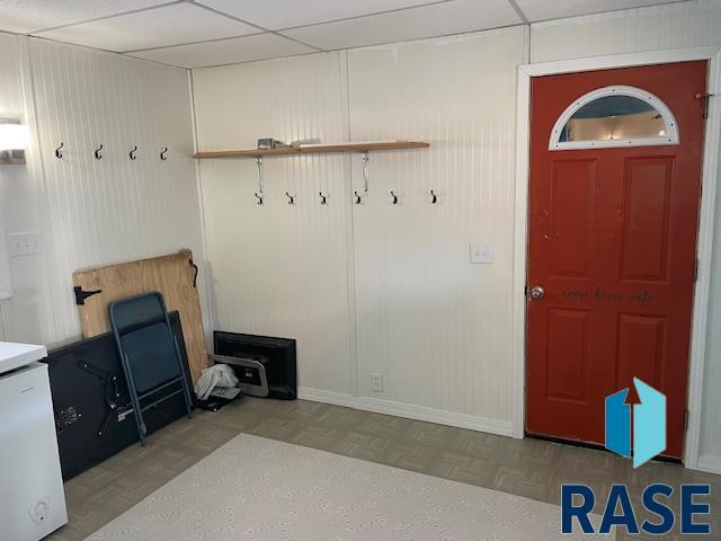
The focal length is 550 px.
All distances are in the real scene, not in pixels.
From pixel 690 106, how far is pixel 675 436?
1722 mm

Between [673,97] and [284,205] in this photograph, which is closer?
[673,97]

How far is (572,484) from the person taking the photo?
2859mm

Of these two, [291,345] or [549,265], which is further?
[291,345]

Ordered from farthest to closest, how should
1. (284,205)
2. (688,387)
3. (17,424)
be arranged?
(284,205), (688,387), (17,424)

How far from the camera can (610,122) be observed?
9.42 ft

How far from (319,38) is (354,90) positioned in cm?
42

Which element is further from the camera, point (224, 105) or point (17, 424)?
point (224, 105)

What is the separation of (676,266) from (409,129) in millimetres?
1654

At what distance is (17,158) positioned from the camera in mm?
2896

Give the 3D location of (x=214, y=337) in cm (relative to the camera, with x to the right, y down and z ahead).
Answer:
(-113, 52, 427)

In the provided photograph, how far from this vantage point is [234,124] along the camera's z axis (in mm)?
3912

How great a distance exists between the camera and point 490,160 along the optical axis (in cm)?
317

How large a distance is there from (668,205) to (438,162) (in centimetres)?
125

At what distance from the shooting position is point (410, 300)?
3.54 m

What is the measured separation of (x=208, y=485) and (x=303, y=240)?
167 cm

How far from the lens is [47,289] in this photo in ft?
10.2

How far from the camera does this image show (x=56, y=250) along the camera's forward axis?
3150mm

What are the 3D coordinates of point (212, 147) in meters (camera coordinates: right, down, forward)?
(-1.08, -0.90, 4.01)

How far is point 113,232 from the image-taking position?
11.4 ft

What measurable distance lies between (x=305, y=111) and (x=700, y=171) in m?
2.31

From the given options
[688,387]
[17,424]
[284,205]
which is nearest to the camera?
[17,424]

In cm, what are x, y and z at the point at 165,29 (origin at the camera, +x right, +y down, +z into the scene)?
(-101, -124, 285)
